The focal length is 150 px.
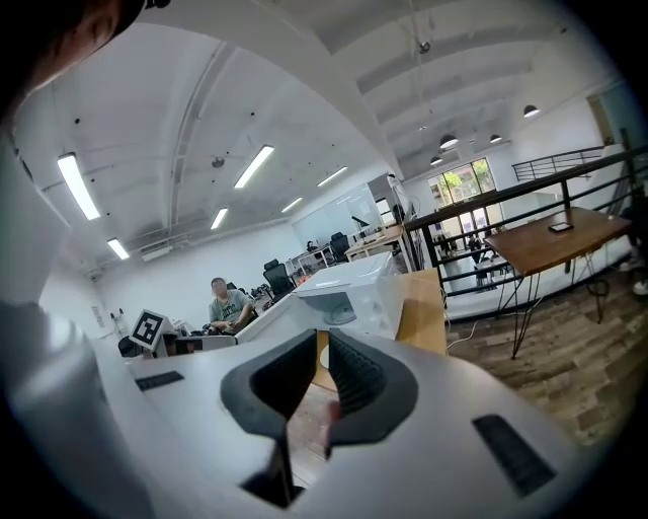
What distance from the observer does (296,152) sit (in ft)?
11.634

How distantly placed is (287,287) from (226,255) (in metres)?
3.091

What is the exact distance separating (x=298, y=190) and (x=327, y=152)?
6.486ft

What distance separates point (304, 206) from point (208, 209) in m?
3.640

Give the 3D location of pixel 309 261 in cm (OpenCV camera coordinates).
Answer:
(-62.4, 18.2, 615.0)

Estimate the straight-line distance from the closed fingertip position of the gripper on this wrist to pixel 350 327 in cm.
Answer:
58.3

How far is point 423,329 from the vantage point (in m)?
0.464

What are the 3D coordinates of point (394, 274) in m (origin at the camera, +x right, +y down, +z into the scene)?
(0.297, 0.075, 0.615)

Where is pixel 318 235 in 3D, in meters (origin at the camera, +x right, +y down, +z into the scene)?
(-0.258, -0.858, 6.222)

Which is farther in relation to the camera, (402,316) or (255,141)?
(255,141)

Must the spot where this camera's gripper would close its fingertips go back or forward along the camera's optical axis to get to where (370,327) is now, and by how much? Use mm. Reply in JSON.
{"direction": "forward", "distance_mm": 401}

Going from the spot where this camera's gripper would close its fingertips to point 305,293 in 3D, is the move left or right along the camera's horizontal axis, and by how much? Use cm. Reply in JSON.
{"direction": "left", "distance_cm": 8.1}

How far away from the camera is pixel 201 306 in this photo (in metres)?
3.815

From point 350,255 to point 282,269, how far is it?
4.998 feet

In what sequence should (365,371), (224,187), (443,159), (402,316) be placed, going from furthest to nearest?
(443,159)
(224,187)
(402,316)
(365,371)

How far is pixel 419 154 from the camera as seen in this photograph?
4464 millimetres

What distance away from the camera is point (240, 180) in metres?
2.573

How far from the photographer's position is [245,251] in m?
5.212

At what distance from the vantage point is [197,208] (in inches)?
142.79

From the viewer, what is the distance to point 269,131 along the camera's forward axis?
247.8cm

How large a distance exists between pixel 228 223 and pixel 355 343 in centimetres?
608.4

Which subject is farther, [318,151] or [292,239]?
[292,239]

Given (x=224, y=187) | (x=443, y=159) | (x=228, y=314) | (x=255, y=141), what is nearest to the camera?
(x=228, y=314)

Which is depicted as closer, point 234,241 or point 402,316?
point 402,316

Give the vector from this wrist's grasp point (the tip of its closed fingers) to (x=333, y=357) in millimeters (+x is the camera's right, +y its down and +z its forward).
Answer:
(13, 15, -14)

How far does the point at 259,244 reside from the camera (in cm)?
565.0

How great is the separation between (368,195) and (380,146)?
10.290 ft
